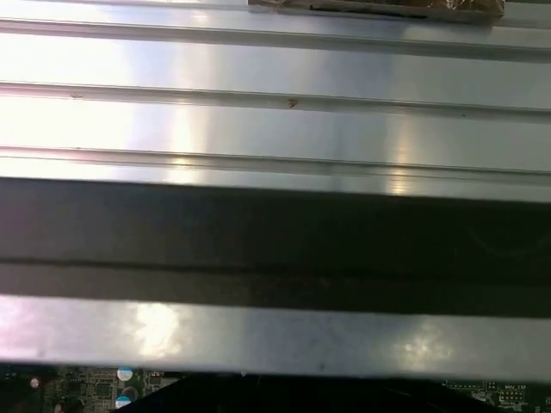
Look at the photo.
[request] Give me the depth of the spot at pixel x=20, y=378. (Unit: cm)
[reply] About 17.8 centimetres from the camera.
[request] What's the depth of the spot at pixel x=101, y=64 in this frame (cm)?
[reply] I'd estimate 21.6 centimetres.
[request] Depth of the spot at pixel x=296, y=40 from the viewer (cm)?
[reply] Close to 21.7 centimetres.
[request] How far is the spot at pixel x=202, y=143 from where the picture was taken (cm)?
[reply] Around 21.9 centimetres.
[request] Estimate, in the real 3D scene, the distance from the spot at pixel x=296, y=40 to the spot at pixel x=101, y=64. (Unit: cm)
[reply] Looks like 12.6 centimetres.
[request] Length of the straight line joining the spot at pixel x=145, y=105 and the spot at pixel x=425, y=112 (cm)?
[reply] ~18.2 centimetres
